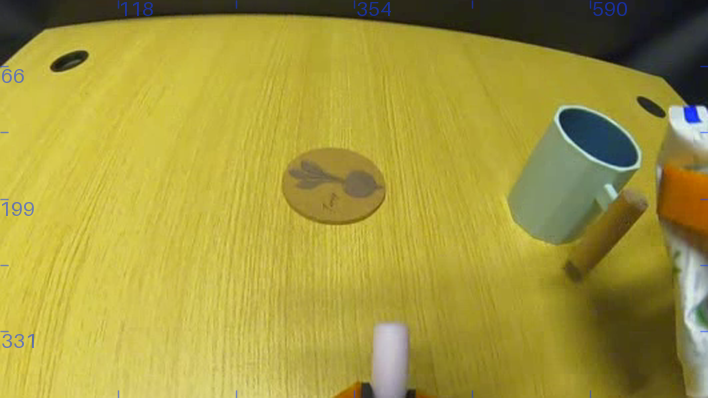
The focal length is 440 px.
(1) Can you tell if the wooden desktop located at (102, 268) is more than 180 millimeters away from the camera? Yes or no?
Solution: Yes
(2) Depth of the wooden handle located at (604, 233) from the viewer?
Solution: Around 257 millimeters
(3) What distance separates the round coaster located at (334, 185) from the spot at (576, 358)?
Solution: Around 241 millimeters
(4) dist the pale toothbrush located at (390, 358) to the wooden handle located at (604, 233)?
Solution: Around 203 millimeters
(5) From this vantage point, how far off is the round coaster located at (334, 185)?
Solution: Around 342 millimeters
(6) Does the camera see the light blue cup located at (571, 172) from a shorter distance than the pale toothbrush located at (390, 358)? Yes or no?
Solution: No
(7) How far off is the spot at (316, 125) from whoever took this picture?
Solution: Around 400 millimeters
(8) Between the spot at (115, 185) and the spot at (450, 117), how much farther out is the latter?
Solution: Around 124 millimeters
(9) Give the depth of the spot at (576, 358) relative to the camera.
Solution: Around 255 millimeters
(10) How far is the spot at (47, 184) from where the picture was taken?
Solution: Around 301 millimeters
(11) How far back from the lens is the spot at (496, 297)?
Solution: Around 288 millimeters
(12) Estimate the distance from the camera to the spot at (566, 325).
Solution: Around 275 millimeters
